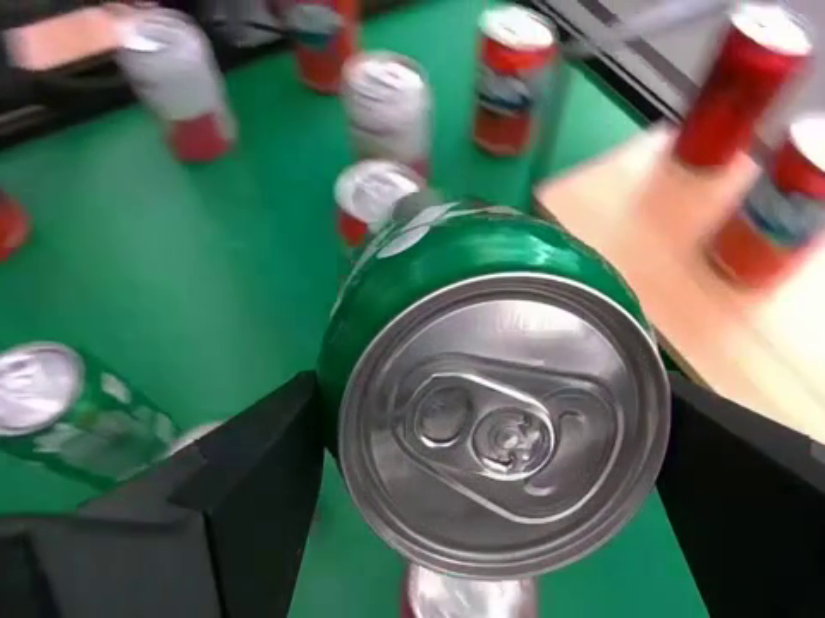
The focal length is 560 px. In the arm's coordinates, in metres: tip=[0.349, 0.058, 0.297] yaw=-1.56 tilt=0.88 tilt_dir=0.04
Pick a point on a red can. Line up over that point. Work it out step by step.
Red can: at (765, 48)
Where the gripper would land: (497, 400)
Gap right in the picture ≈ 0.209 m
Gap up in the picture ≈ 0.314 m
Picture right, in the arm's axes = (cos(yaw), sin(yaw)) = (cos(-1.56), sin(-1.56)) = (0.011, -1.000)
Picture up, in the arm's axes = (-sin(yaw), cos(yaw)) = (1.000, 0.011)
Move = gap right × picture right + gap up × picture up = 0.209 × (0.011, -1.000) + 0.314 × (1.000, 0.011) = (0.316, -0.206) m
New position = tip + move = (0.349, 0.058) + (0.316, -0.206) = (0.665, -0.148) m
Length of the move = √(0.316² + (-0.206)²) = 0.377 m
Lined up before moving (within 0.02 m)? 0.377 ≥ 0.02, so no
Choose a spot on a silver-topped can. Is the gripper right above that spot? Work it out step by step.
Silver-topped can: at (384, 88)
Where the gripper would land: (497, 400)
Gap right in the picture ≈ -0.062 m
Gap up in the picture ≈ 0.313 m
Picture right, in the arm's axes = (cos(yaw), sin(yaw)) = (cos(-1.56), sin(-1.56)) = (0.011, -1.000)
Picture up, in the arm's axes = (-sin(yaw), cos(yaw)) = (1.000, 0.011)
Move = gap right × picture right + gap up × picture up = -0.062 × (0.011, -1.000) + 0.313 × (1.000, 0.011) = (0.312, 0.065) m
New position = tip + move = (0.349, 0.058) + (0.312, 0.065) = (0.661, 0.123) m
Length of the move = √(0.312² + 0.065²) = 0.319 m
Lined up (within 0.02 m)? 0.319 ≥ 0.02, so no
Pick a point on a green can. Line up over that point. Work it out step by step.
Green can: at (52, 404)
Where the gripper would land: (497, 400)
Gap right in the picture ≈ -0.220 m
Gap up in the picture ≈ 0.060 m
Picture right, in the arm's axes = (cos(yaw), sin(yaw)) = (cos(-1.56), sin(-1.56)) = (0.011, -1.000)
Picture up, in the arm's axes = (-sin(yaw), cos(yaw)) = (1.000, 0.011)
Move = gap right × picture right + gap up × picture up = -0.220 × (0.011, -1.000) + 0.060 × (1.000, 0.011) = (0.058, 0.221) m
New position = tip + move = (0.349, 0.058) + (0.058, 0.221) = (0.407, 0.279) m
Length of the move = √(0.058² + 0.221²) = 0.228 m
Lined up before moving (within 0.02 m)? 0.228 ≥ 0.02, so no
